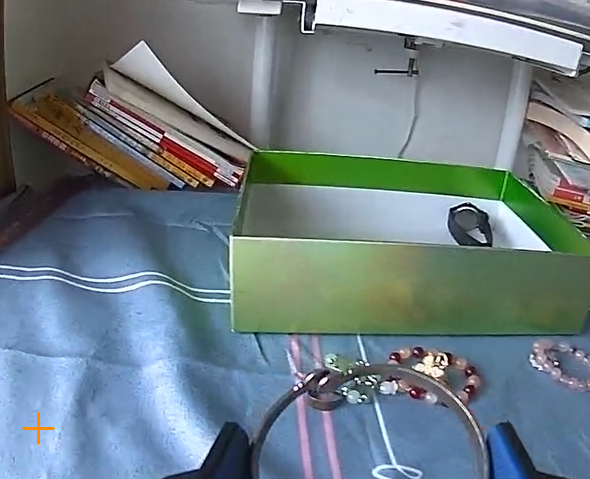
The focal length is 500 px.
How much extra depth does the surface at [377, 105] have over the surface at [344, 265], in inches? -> Roughly 14.9 inches farther from the camera.
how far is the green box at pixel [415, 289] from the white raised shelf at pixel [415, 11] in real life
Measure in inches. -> They're about 9.1 inches apart.
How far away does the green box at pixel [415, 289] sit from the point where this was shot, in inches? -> Somewhere near 12.8 inches.
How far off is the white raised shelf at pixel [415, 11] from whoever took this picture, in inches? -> The camera is 14.8 inches from the white raised shelf at pixel [415, 11].
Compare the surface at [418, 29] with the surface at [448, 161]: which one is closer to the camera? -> That would be the surface at [418, 29].
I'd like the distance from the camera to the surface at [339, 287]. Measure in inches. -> The surface at [339, 287] sits about 12.7 inches away.
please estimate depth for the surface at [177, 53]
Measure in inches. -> The surface at [177, 53] sits about 25.7 inches away.
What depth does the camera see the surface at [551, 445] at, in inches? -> Approximately 9.6 inches.
